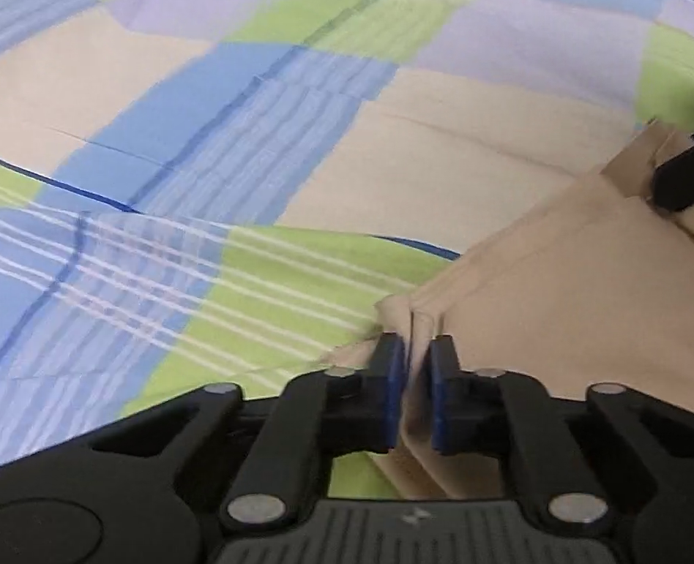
Q1. What depth does the camera see the spot at pixel (x=228, y=36) at? Use a full sentence.
A1. From the viewpoint of this photo, the spot at pixel (x=228, y=36) is 36.5 centimeters away.

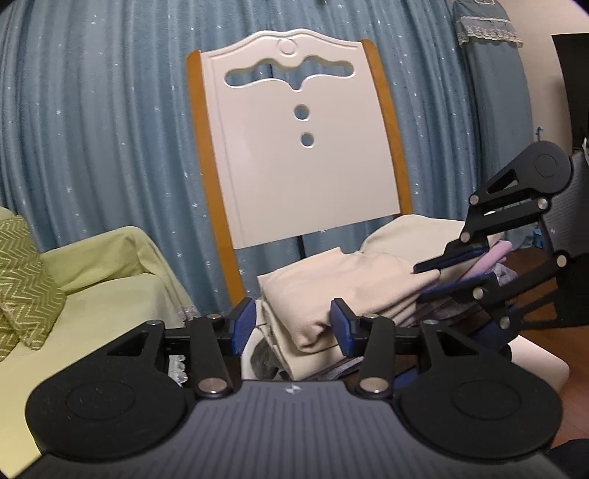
Q2. What depth does the camera see the spot at pixel (x=145, y=258) at? Use a full sentence.
A2. From the viewpoint of this photo, the spot at pixel (x=145, y=258) is 82.6 centimeters away.

